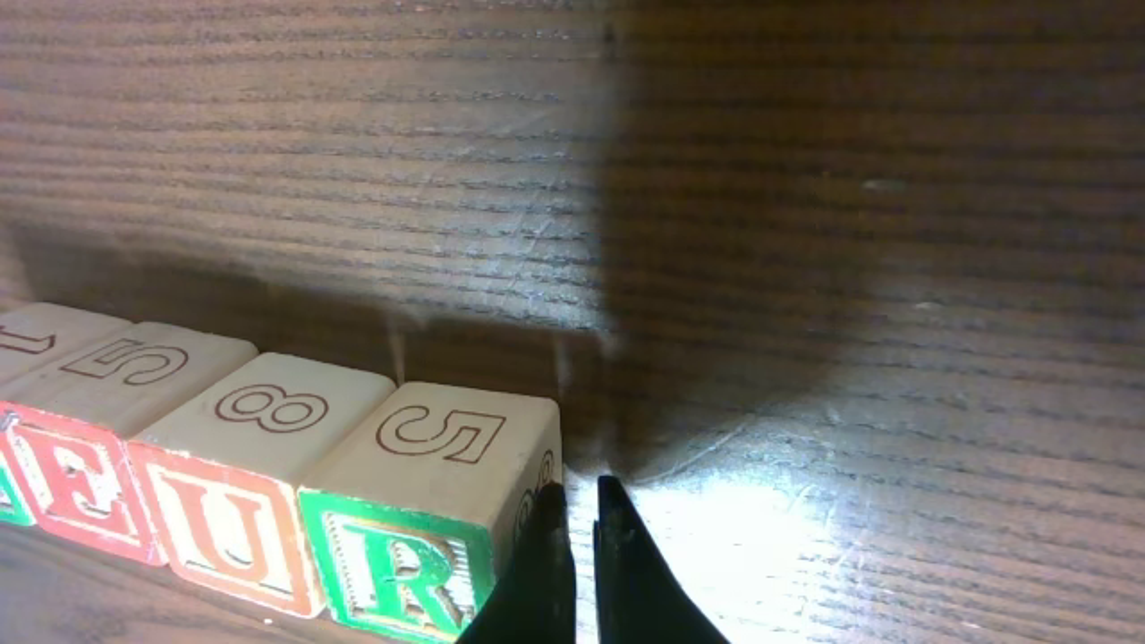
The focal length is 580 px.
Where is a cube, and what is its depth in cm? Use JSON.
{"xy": [224, 457], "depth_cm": 8.5}
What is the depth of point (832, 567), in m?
0.097
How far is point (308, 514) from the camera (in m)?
0.083
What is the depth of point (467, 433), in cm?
9.1
